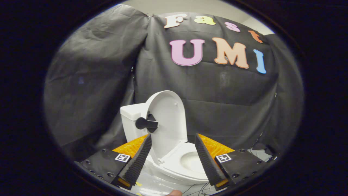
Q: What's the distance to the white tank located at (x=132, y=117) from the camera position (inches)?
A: 12.0 in.
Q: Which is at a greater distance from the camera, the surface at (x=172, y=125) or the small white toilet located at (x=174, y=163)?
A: The surface at (x=172, y=125).
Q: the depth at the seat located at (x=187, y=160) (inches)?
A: 18.1 in.
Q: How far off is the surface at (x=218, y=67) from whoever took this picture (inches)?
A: 26.2 in.
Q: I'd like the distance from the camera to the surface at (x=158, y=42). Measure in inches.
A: 29.6 in.
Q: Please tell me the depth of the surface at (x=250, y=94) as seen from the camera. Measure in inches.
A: 25.2 in.
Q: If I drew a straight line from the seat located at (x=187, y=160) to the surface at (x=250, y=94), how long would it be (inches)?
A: 33.7 in.
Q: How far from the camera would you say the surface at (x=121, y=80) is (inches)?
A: 25.6 in.
